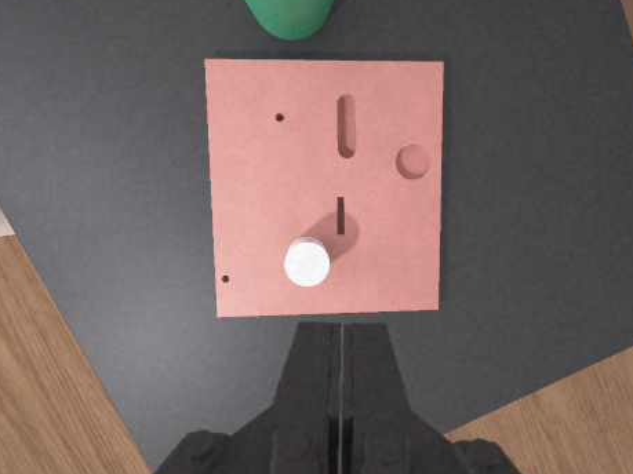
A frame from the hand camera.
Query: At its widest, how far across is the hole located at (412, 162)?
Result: around 2.9 cm
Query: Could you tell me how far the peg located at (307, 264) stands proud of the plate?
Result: around 3.5 cm
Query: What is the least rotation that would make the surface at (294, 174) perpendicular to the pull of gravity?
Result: around 0°
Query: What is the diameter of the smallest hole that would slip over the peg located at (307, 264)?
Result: around 3.3 cm
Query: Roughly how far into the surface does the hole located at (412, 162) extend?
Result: around 0.8 cm
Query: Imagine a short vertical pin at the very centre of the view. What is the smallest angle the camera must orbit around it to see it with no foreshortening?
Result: around 83°
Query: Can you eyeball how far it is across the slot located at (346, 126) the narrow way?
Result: around 1.5 cm
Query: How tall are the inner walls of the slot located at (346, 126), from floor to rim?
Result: around 1.1 cm
